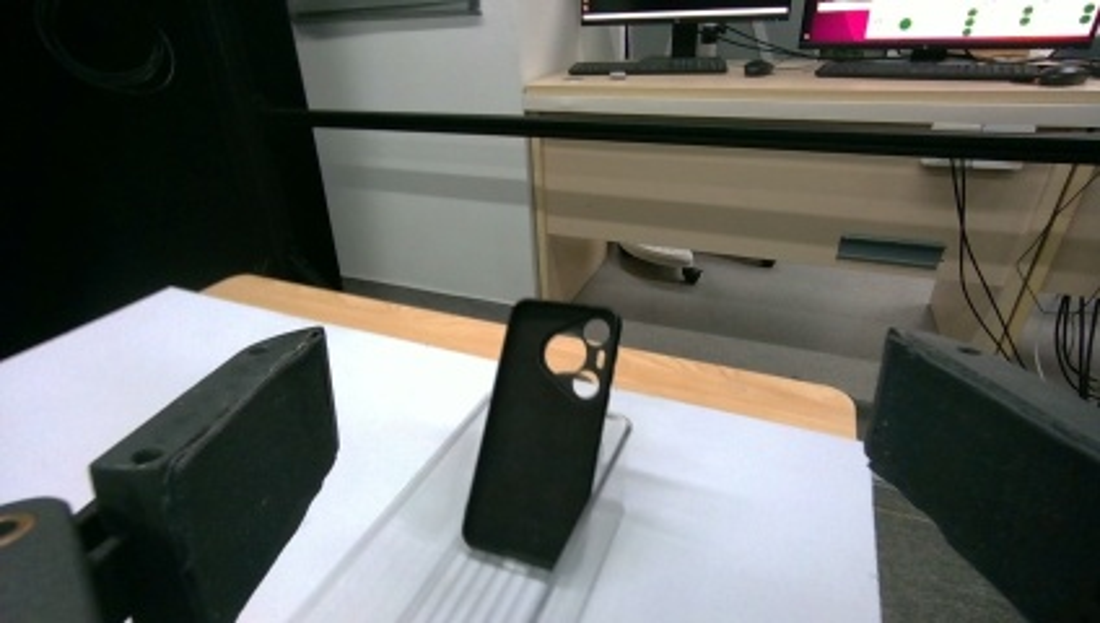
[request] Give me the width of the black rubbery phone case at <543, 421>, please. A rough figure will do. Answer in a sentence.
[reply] It's about 7 centimetres across.
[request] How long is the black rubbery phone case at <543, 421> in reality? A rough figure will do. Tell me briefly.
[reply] Around 16 centimetres, longest side.
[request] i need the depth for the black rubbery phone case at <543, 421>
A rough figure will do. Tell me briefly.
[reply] Around 36 centimetres.
